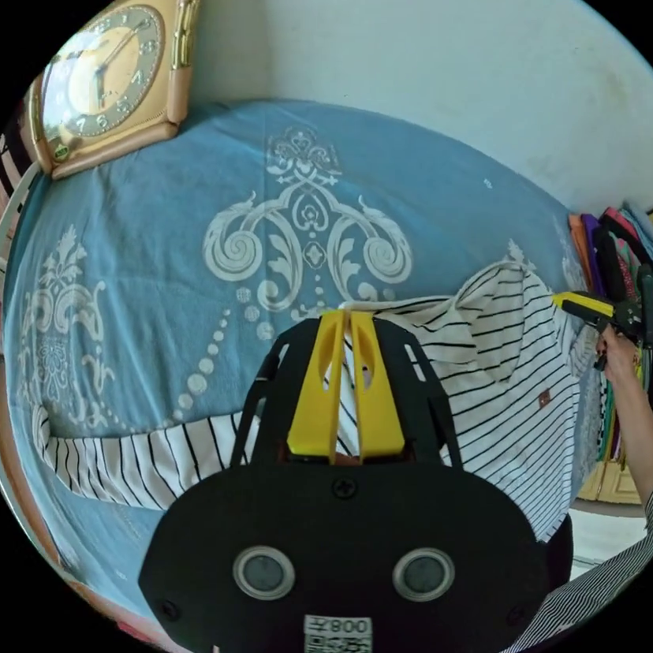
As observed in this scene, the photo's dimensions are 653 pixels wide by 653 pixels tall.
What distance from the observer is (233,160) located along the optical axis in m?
0.28

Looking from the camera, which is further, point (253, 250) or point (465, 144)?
point (465, 144)

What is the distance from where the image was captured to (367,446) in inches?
2.46

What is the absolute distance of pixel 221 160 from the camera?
0.28 meters

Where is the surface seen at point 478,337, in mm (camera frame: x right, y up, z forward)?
(229, -17, 285)

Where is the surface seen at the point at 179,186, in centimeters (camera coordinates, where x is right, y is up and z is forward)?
(-23.0, 20.9, 25.6)

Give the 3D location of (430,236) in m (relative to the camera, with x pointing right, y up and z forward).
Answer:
(0.165, 0.143, 0.310)

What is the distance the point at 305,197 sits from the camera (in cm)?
28.5

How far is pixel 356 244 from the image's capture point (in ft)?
0.93

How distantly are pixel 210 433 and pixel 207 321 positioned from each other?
123mm

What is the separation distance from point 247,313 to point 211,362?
0.07 meters

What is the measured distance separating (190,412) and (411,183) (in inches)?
18.80

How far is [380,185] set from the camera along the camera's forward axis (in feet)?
1.03

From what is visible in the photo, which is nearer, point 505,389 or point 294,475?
point 294,475

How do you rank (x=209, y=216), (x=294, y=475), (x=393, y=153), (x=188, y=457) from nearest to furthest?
(x=294, y=475) < (x=188, y=457) < (x=209, y=216) < (x=393, y=153)

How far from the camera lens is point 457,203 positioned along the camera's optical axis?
342 mm

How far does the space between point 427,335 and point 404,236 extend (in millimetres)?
150

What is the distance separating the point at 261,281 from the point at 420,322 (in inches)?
8.08

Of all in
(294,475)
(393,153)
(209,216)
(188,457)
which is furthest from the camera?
(393,153)

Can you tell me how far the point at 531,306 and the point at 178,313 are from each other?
589 mm

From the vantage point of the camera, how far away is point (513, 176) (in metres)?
0.45

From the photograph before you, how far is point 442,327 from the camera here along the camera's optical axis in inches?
10.63

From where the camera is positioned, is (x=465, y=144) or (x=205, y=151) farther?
(x=465, y=144)
